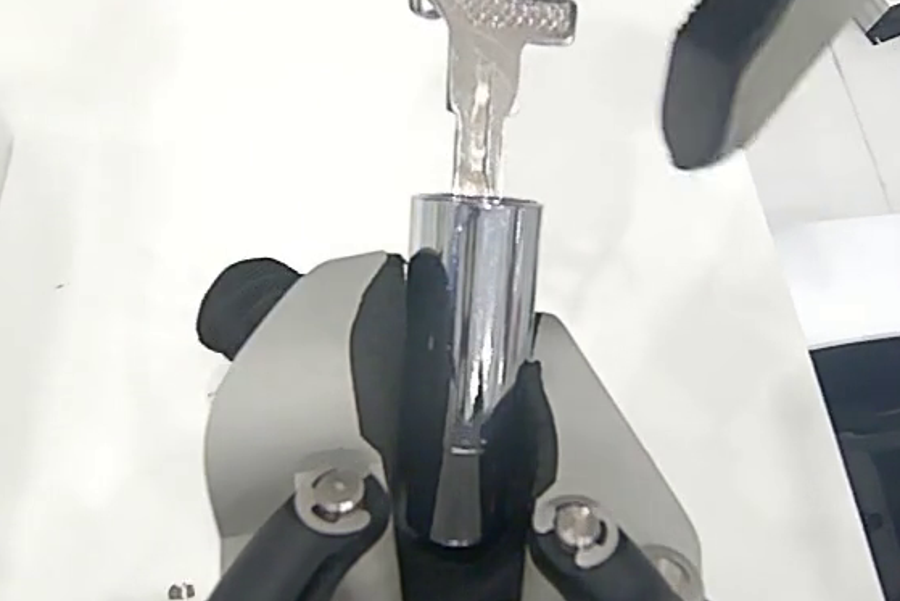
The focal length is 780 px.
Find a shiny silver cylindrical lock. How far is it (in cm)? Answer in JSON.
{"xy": [470, 247], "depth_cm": 10.9}
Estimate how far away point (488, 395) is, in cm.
11.1
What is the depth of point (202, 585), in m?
0.28
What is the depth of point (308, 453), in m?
0.09
